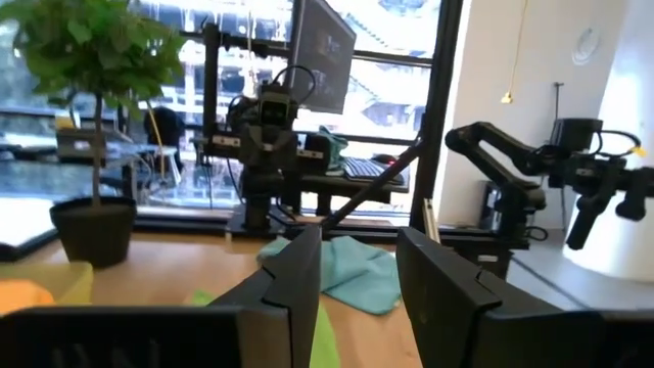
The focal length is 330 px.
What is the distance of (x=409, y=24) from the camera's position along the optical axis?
3251 mm

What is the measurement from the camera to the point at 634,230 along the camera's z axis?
244.5 cm

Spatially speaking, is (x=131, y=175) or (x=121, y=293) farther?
(x=131, y=175)

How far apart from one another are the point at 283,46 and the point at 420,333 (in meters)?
1.271

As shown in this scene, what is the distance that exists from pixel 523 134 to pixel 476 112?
0.533m

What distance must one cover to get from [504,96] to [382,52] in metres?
1.221

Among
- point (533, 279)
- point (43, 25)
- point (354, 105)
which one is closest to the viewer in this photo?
point (43, 25)

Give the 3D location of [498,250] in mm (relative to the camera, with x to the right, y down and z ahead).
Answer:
(393, 149, 769)

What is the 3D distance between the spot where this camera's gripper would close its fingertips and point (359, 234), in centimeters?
64.8

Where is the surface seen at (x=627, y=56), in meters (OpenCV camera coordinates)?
(2.349, -1.028, 2.583)

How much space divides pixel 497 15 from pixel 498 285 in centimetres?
344.7

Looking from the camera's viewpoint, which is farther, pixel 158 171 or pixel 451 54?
pixel 158 171

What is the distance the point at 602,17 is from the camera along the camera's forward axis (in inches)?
114.66

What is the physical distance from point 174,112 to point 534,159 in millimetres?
2842

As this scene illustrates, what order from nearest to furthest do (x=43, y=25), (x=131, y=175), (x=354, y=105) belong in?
(x=43, y=25), (x=131, y=175), (x=354, y=105)

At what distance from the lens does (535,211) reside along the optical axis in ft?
2.486

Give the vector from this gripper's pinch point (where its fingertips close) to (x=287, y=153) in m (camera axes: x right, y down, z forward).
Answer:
(-0.075, -0.070, 0.399)

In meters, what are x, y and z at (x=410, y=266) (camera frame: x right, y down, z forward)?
(0.022, 0.022, 0.091)

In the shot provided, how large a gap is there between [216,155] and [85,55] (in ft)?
0.688

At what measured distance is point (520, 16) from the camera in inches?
112.05

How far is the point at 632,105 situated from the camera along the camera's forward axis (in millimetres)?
2501

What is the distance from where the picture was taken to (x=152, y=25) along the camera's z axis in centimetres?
49.1

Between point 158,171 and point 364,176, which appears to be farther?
point 158,171

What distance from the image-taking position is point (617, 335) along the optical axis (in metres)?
0.035

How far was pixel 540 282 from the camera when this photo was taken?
235.1 cm

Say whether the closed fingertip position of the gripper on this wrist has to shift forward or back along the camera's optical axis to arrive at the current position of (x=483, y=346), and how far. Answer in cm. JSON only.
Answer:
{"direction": "back", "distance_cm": 5.2}

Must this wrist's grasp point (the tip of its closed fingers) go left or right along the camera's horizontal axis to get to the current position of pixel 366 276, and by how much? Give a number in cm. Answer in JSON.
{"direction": "right", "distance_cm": 5.1}
